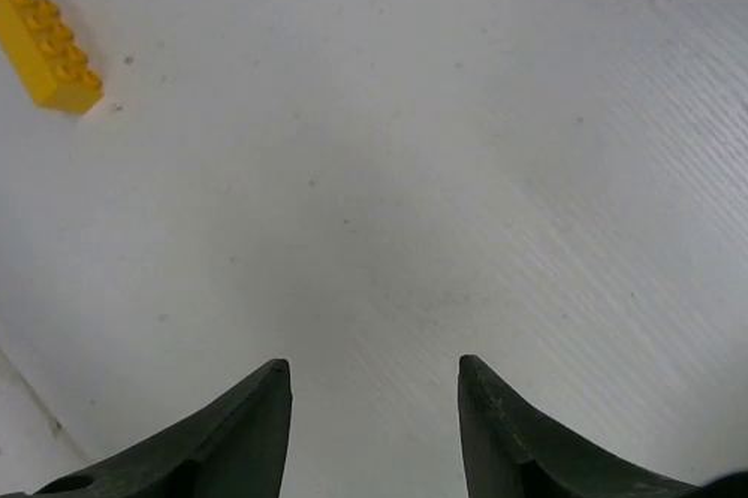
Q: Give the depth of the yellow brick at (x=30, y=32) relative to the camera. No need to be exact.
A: 0.30 m or so.
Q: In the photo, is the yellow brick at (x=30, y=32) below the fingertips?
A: No.
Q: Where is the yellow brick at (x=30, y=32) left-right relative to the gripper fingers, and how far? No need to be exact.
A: 0.18 m left.
